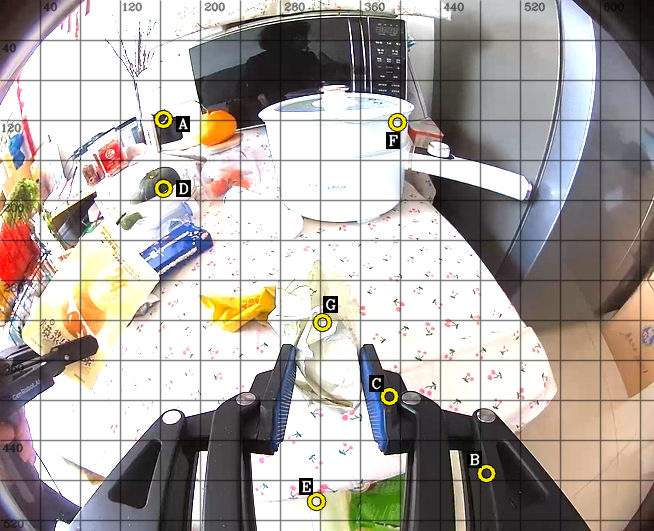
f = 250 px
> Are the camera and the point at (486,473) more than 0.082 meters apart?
no
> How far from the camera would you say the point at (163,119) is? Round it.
~0.45 meters
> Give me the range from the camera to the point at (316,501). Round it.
~0.19 meters
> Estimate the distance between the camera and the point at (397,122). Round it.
~0.27 meters
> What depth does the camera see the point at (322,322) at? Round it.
~0.11 meters
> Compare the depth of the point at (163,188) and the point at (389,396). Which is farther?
the point at (163,188)
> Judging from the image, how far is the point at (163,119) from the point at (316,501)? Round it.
~0.84 meters
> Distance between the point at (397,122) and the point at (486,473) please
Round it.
~0.35 meters
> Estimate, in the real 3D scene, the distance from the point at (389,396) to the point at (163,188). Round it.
~0.54 meters
